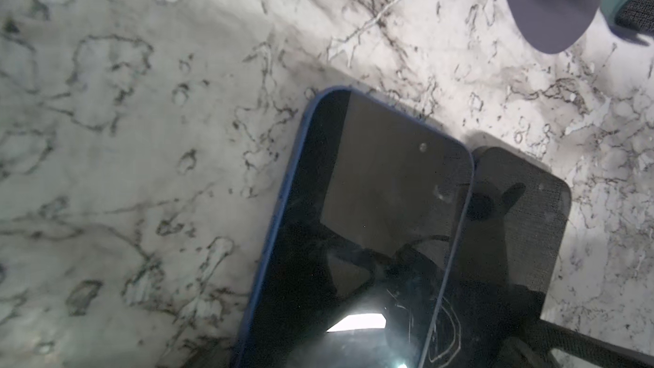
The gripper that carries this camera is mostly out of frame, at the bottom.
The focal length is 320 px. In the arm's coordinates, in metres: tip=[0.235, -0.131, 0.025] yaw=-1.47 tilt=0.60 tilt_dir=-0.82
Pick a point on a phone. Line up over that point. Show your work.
Phone: at (357, 255)
Spot straight below the gripper: (338, 337)
Error right in the picture ≈ 0.007 m
Error up in the picture ≈ 0.025 m
Picture right, in the arm's axes = (cos(yaw), sin(yaw)) = (cos(-1.47), sin(-1.47)) = (0.101, -0.995)
Picture up, in the arm's axes = (-sin(yaw), cos(yaw)) = (0.995, 0.101)
Move = error right * picture right + error up * picture up = 0.007 * (0.101, -0.995) + 0.025 * (0.995, 0.101) = (0.026, -0.004) m
New position = tip + move = (0.235, -0.131) + (0.026, -0.004) = (0.261, -0.135) m
Length of the move = sqrt(0.026^2 + (-0.004)^2) = 0.026 m
Lined up already (within 0.02 m)? 0.026 >= 0.02, so no
